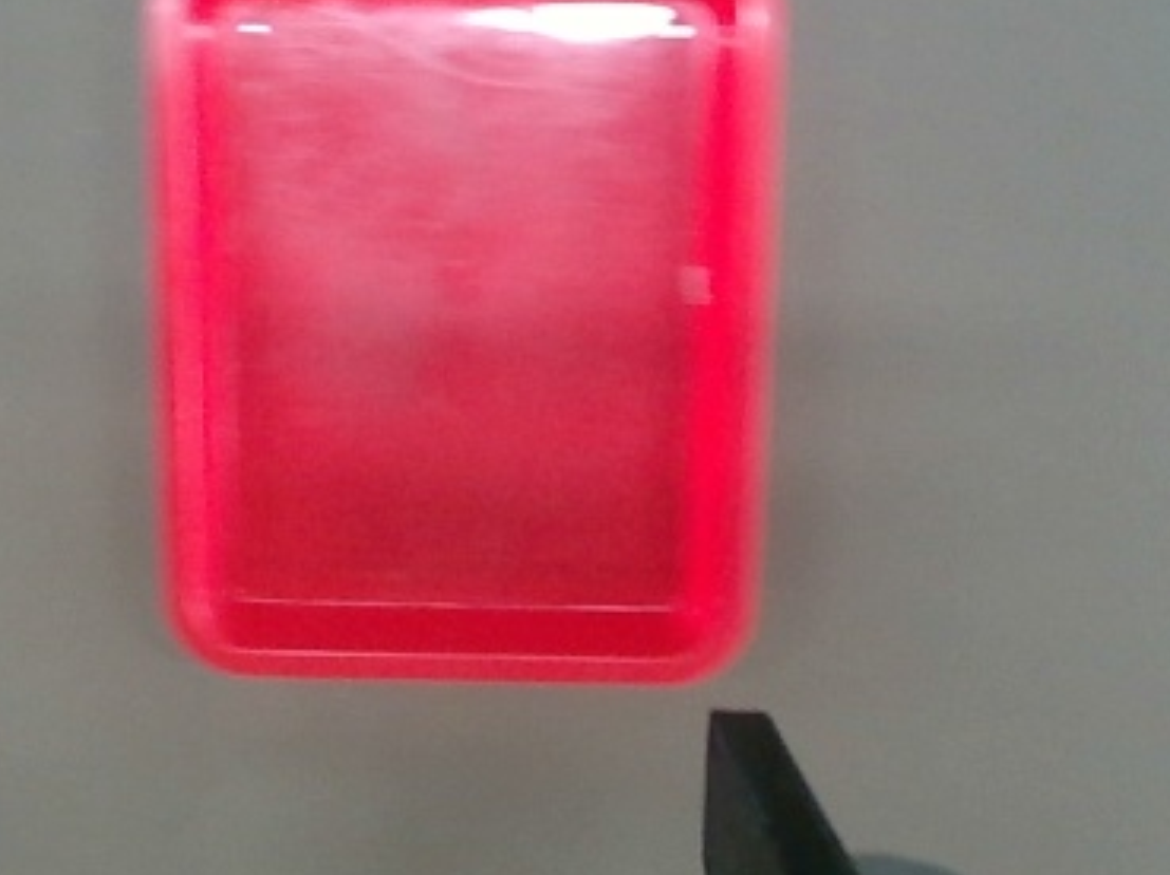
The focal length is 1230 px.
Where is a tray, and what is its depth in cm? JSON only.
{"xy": [470, 160], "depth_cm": 55.2}
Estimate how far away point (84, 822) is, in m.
0.607
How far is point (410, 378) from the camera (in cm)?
56.7
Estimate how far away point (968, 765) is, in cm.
58.8
